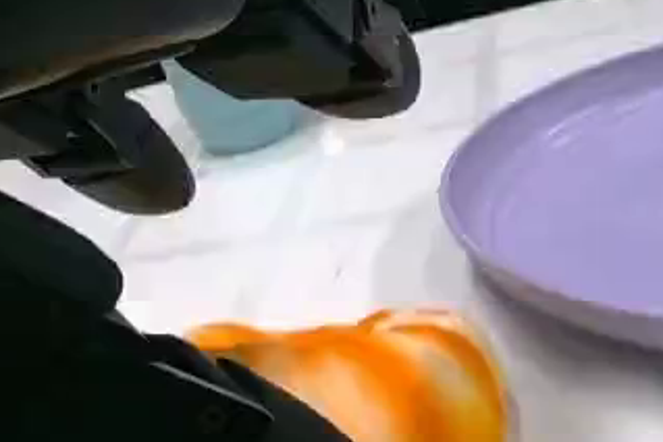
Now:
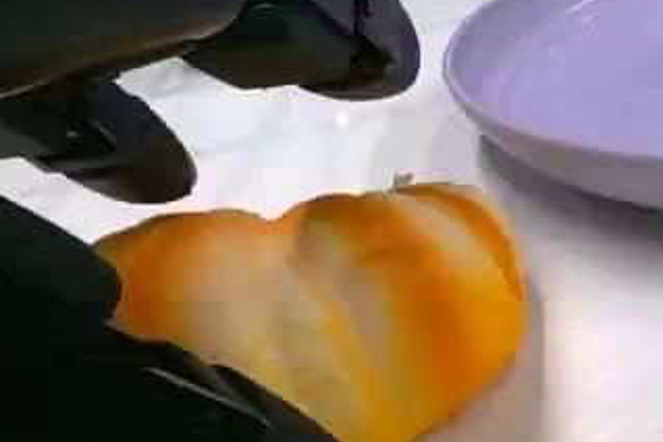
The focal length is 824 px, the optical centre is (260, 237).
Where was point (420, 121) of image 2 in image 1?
[419, 233]
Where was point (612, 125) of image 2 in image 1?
[584, 251]
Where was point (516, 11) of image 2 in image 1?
[504, 135]
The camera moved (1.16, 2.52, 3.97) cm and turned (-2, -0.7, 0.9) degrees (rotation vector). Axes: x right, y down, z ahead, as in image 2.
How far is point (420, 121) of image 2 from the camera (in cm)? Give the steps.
Same point in image 1: (419, 233)
Lens distortion: small
With the camera's turn undone = (419, 233) rotated by (2, 0.7, -0.9) degrees = (429, 202)
Parallax in y = 202 - 121 = 81 px
Pixels from centre = 202 - 237 = -35 px
Depth = (focal length × move down - pixels from centre × move ahead) / parallax = (824 × 2.52 - (-35) × 3.97) / 81 = (2076.48 - (-138.95)) / 81 = 2215.43 / 81 = 27.4 cm
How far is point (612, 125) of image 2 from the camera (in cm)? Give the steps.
Same point in image 1: (584, 251)
Lens distortion: small
With the camera's turn undone = (584, 251) rotated by (2, 0.7, -0.9) degrees = (596, 217)
Parallax in y = 217 - 125 = 92 px
Pixels from centre = 217 - 237 = -20 px
Depth = (focal length × move down - pixels from centre × move ahead) / parallax = (824 × 2.52 - (-20) × 3.97) / 92 = (2076.48 - (-79.4)) / 92 = 2155.88 / 92 = 23.4 cm
